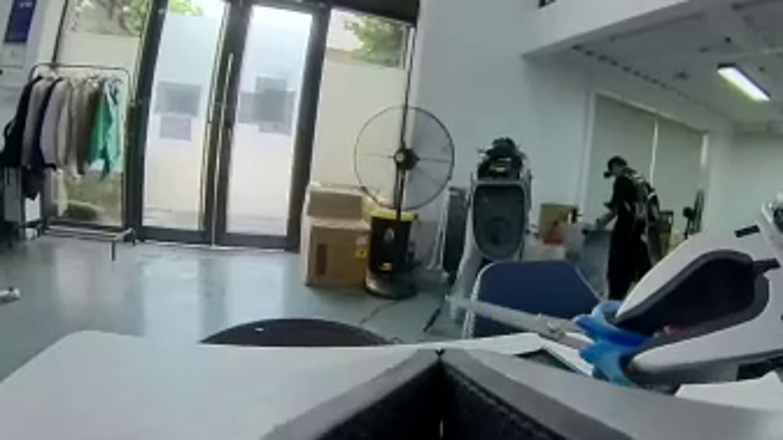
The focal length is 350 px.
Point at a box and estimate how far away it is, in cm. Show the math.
Pixel: (334, 245)
Edge pixels: (301, 251), (367, 251)
Size in pixels = 367 - 301 = 66 px
Physical size: about 53.0 cm
Distance = focal length * physical size / size in pixels = 350 * 53.0 / 66 = 281.1 cm
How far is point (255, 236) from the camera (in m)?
3.384
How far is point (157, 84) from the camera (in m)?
2.903
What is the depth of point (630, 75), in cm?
494.5
